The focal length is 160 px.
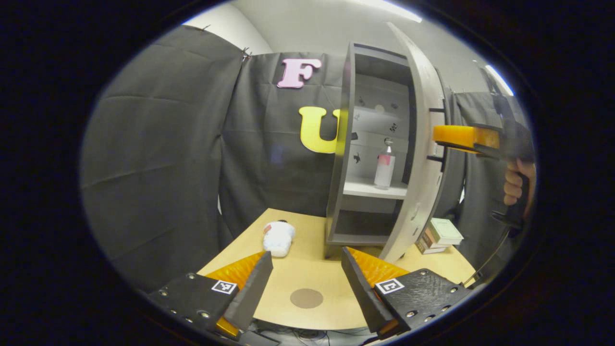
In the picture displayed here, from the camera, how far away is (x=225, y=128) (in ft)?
3.095

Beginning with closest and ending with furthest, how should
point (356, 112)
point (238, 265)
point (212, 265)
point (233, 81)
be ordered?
point (238, 265)
point (212, 265)
point (356, 112)
point (233, 81)

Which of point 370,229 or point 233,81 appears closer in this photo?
point 370,229

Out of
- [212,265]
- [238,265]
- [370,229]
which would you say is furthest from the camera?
[370,229]

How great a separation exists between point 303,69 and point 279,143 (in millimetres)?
665

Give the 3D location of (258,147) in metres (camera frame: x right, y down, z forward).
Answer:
(-0.315, -0.215, 0.965)

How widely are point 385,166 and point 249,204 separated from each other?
92.9 centimetres

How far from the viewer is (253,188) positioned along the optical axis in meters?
1.029

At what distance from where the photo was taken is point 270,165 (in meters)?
0.987

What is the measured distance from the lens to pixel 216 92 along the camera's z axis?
78.1 cm

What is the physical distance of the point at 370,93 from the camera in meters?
0.651

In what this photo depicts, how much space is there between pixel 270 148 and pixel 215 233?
0.825 meters

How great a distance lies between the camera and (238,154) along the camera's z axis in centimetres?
97.4

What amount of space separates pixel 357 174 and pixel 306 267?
55.2 cm

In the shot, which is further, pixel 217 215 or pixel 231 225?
pixel 231 225

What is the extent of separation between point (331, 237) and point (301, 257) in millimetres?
197

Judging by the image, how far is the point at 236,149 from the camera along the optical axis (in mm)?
967

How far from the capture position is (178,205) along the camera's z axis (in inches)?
26.33

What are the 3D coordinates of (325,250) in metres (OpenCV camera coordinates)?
(0.088, 0.398, 0.644)

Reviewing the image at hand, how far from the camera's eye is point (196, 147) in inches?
30.07

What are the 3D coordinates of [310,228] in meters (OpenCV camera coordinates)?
(0.022, 0.345, 0.840)

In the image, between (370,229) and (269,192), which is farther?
(269,192)

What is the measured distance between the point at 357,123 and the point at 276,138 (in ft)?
1.691
